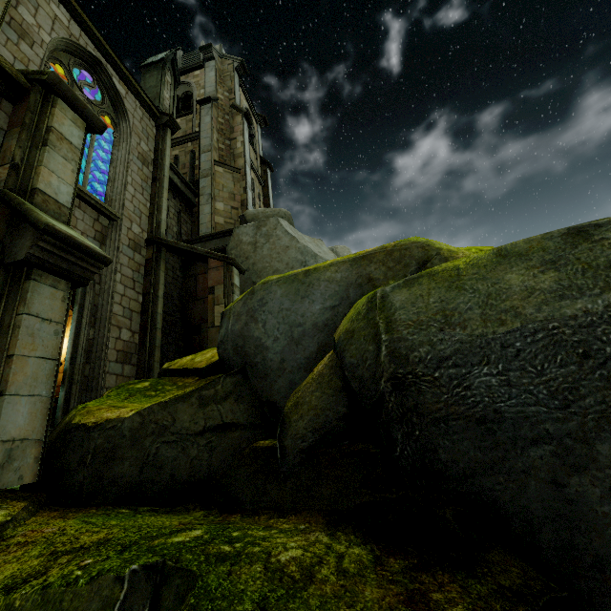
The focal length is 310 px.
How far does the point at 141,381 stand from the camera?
605 cm

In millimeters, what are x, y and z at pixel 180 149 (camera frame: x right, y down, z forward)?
(-7181, -8997, 17609)

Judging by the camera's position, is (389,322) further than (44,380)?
No

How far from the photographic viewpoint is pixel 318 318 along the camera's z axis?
4172mm

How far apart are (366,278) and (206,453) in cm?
302

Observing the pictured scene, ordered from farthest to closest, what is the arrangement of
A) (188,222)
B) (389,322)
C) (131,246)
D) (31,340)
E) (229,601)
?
1. (188,222)
2. (131,246)
3. (31,340)
4. (389,322)
5. (229,601)

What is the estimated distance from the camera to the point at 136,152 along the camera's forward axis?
38.8 ft

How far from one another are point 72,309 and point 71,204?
8.79m

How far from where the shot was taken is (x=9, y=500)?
3.03 m

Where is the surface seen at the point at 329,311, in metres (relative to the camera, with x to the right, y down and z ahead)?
(0.33, 0.08, 4.13)

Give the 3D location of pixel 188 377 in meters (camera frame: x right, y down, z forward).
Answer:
(-2.36, 1.45, 6.16)

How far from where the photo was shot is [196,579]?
5.09ft

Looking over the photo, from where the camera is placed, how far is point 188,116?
18375mm

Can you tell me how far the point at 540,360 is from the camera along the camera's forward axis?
6.14 ft

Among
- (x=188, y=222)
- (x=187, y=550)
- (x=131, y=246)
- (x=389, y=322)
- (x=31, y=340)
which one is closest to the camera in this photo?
(x=187, y=550)

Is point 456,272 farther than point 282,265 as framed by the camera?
No

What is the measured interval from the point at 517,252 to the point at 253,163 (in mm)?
20502

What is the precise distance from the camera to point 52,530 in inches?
100

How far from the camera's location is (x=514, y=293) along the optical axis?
209 centimetres

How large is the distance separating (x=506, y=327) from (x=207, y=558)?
7.48ft

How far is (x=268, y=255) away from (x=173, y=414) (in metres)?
8.96

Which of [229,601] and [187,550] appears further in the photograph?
[187,550]

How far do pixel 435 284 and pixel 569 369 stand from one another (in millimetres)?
998
